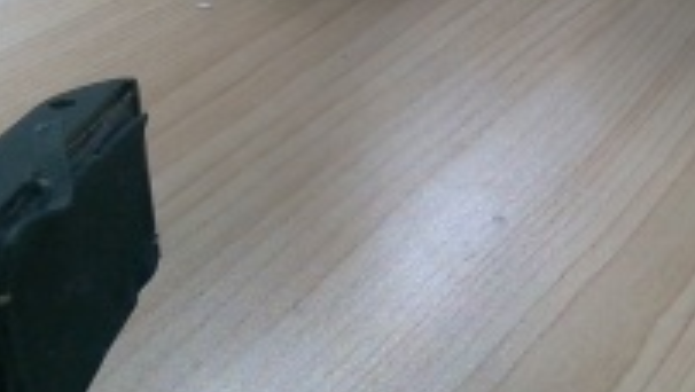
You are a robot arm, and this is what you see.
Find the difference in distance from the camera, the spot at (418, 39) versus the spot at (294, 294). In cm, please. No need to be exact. About 5 cm.
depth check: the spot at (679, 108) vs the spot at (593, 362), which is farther The spot at (679, 108).
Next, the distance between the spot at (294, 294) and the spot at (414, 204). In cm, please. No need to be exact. About 4 cm.
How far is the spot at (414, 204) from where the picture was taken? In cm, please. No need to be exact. About 19 cm.
